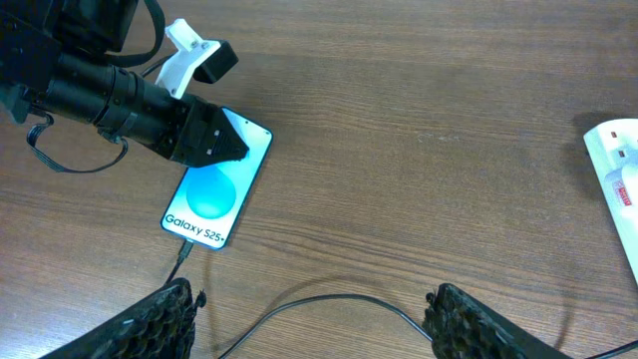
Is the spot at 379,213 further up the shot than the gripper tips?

yes

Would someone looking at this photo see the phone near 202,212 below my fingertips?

no

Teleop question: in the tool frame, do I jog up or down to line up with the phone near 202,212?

down

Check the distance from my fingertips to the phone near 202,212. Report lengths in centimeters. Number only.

30.3

